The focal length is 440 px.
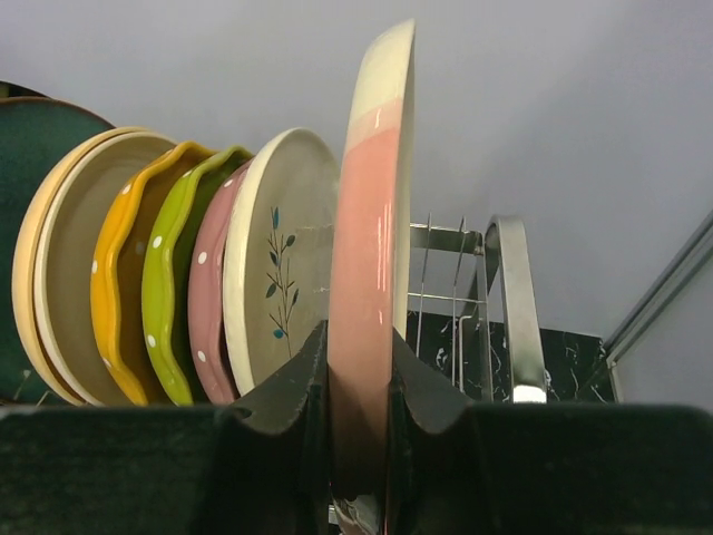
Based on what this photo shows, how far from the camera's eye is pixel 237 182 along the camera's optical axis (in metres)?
0.239

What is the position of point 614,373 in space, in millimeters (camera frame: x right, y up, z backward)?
(420, -168, -717)

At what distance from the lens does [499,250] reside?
328 millimetres

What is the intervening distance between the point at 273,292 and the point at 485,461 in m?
0.222

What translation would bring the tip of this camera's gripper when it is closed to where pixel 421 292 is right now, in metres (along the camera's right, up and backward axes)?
(0.104, -0.015, -0.588)

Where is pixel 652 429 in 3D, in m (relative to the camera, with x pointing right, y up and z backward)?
(0.022, -0.012, -0.033)

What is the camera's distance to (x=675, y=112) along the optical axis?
45.1cm

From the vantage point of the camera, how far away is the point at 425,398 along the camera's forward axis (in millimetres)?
80

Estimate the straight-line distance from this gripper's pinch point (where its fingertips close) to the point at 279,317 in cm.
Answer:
11.1

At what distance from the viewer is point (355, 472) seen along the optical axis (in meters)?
0.097

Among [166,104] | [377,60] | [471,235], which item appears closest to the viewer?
[377,60]

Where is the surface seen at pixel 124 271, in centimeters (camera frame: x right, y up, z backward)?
(-12.5, 0.0, -22.9)

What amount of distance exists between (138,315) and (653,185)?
56.6 centimetres

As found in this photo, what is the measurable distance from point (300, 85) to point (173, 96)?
167mm

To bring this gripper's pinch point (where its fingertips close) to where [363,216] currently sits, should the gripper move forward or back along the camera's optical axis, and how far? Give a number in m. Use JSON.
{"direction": "back", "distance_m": 0.048}

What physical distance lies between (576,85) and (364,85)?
42.9 centimetres

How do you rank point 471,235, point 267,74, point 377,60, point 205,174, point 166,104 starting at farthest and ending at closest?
1. point 166,104
2. point 267,74
3. point 471,235
4. point 205,174
5. point 377,60

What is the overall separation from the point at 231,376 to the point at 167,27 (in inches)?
17.03

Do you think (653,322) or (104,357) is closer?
(104,357)

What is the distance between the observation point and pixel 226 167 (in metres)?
0.272

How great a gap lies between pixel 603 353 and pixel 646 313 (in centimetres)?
11.7

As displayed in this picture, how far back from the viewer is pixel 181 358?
22.9 cm

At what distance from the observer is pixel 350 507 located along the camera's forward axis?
0.098 metres

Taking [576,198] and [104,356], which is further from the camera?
[576,198]

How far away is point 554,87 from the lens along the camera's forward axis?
457mm

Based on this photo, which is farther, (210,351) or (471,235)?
(471,235)

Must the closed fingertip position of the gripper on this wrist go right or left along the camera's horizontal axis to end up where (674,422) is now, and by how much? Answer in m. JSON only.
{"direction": "right", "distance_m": 0.026}
